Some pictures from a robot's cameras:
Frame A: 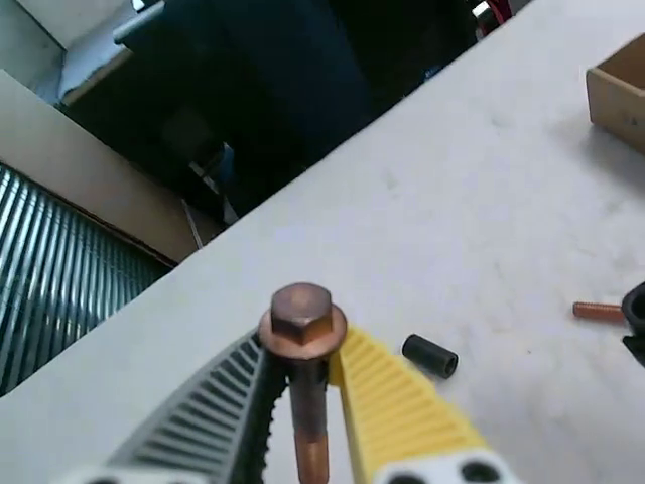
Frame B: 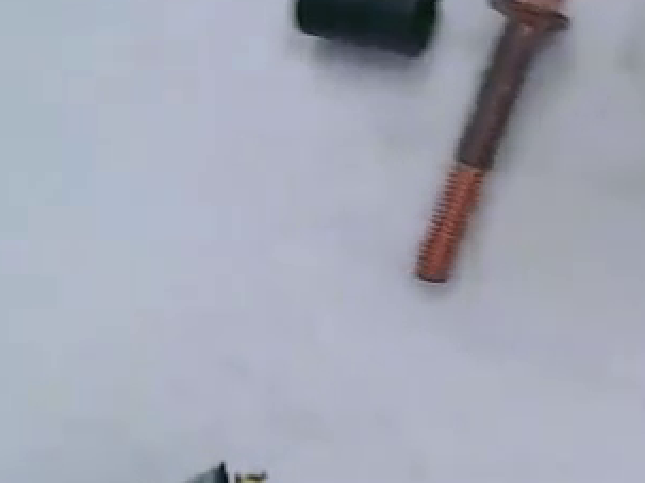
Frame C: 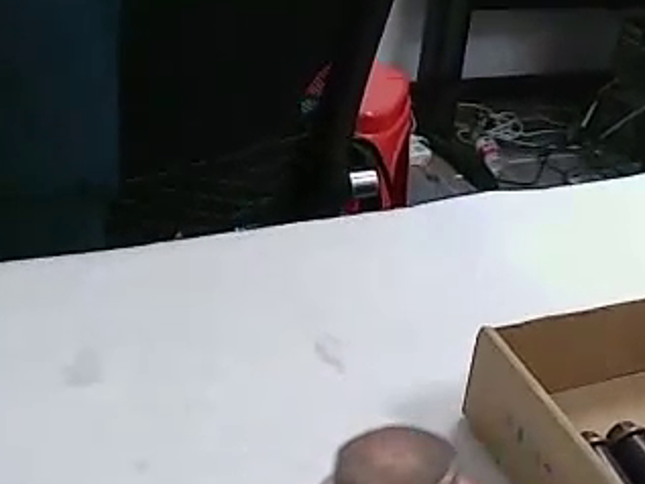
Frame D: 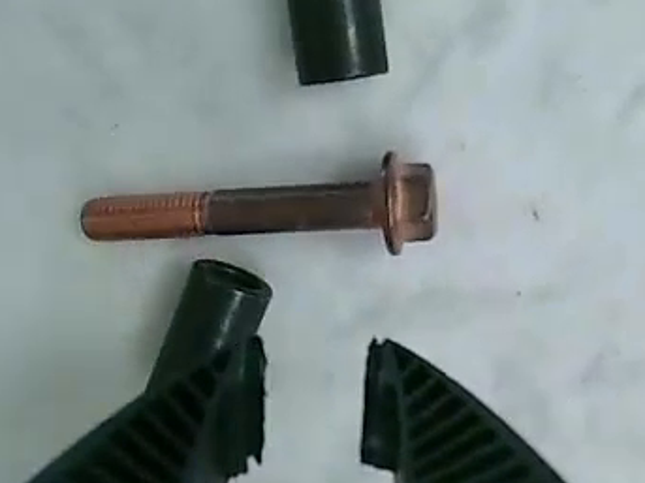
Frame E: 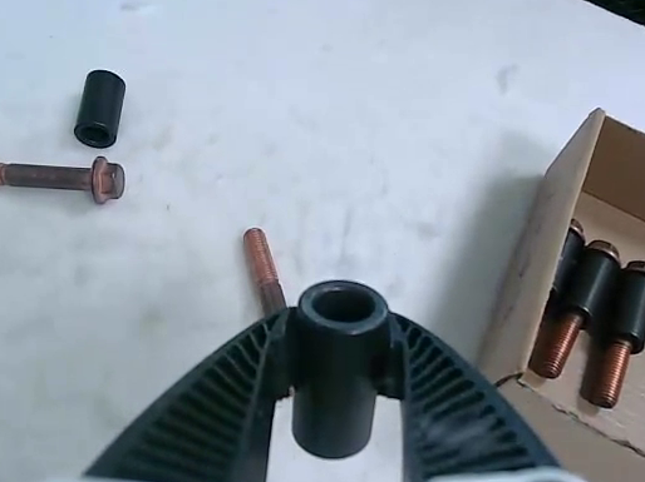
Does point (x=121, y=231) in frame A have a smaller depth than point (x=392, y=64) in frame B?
No.
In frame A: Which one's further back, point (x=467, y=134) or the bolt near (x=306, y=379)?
Point (x=467, y=134).
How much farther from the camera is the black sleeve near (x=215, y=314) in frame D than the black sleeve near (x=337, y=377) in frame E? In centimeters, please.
5.2cm.
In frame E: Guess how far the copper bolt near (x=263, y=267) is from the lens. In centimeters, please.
24.0cm.
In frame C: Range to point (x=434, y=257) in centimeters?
53.5cm.
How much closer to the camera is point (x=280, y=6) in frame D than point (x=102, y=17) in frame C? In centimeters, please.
35.0cm.
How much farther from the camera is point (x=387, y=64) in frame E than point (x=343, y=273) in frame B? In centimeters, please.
7.5cm.
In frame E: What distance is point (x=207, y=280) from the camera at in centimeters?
24.1cm.
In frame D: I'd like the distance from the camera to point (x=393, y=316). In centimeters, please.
18.0cm.
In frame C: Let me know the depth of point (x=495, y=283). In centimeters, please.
51.6cm.
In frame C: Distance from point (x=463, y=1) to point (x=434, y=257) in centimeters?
184.7cm.
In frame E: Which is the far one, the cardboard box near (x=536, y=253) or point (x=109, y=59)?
Point (x=109, y=59).
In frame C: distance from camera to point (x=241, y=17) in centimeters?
65.8cm.
